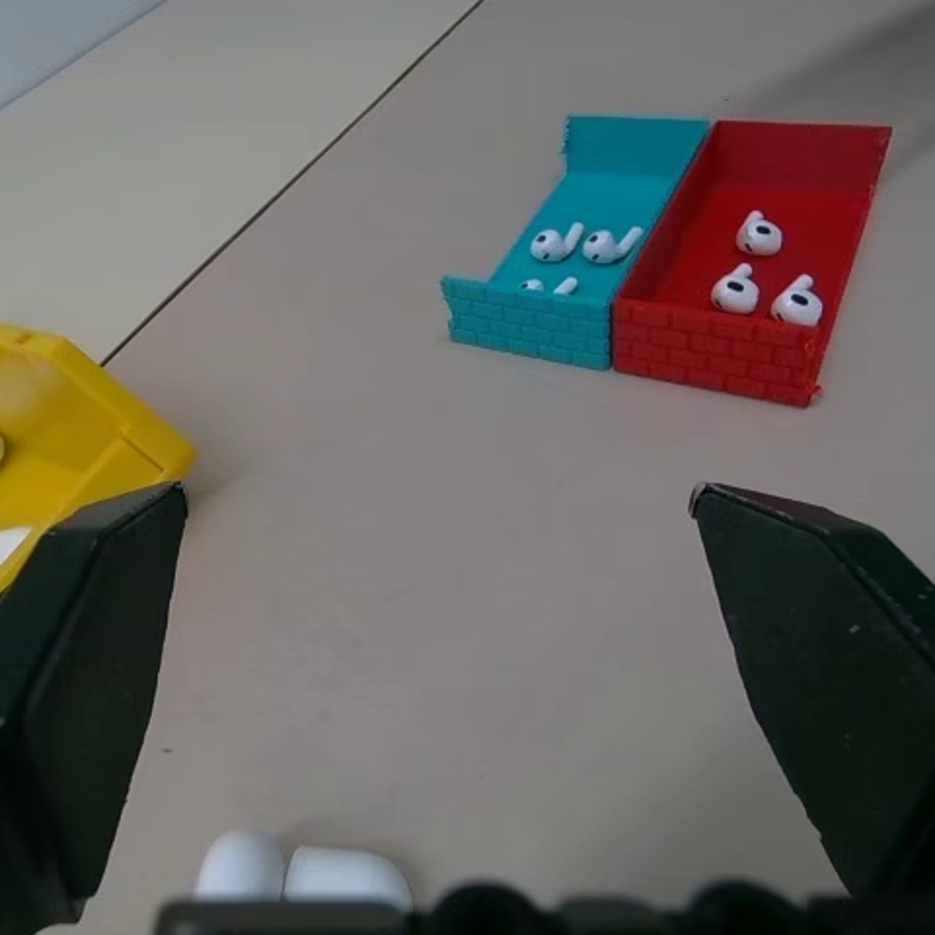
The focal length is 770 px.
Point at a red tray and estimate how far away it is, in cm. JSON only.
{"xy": [809, 174], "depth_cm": 34.2}
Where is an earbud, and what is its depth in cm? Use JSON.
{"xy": [735, 293], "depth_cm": 29.4}
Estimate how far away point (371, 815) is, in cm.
21.0
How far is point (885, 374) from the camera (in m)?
0.266
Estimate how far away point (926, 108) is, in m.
0.364
